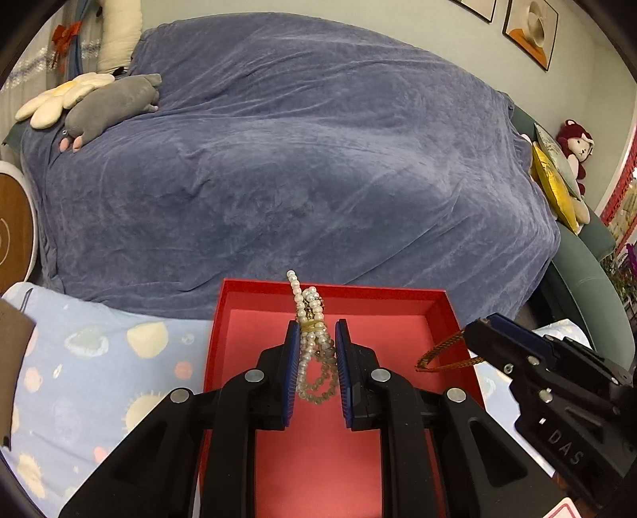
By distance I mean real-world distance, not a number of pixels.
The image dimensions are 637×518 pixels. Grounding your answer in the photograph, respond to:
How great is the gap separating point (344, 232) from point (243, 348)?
17.93 inches

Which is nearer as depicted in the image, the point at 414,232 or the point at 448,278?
the point at 414,232

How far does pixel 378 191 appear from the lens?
58.1cm

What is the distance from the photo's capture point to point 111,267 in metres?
0.61

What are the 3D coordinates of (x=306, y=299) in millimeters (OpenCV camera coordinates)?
(-7, 17, 137)

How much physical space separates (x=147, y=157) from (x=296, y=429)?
26.75 inches

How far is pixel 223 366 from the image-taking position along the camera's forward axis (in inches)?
8.15

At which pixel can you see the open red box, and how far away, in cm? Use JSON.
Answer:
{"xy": [255, 319], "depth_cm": 24.6}

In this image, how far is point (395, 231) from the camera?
63.2 cm

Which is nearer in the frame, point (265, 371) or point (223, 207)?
point (265, 371)

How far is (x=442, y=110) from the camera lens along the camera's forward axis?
2.710 feet

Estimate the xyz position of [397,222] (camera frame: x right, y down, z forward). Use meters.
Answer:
(0.204, -0.120, 0.621)

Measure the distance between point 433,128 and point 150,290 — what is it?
48.21 inches

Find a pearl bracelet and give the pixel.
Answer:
(313, 319)

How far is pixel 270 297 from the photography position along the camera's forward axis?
240 millimetres

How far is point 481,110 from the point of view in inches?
33.84

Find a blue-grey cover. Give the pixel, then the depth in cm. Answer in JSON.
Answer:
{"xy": [319, 159], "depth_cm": 56.1}

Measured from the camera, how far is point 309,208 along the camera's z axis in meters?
0.59

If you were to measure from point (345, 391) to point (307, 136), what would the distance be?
0.68m

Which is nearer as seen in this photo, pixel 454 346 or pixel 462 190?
pixel 454 346
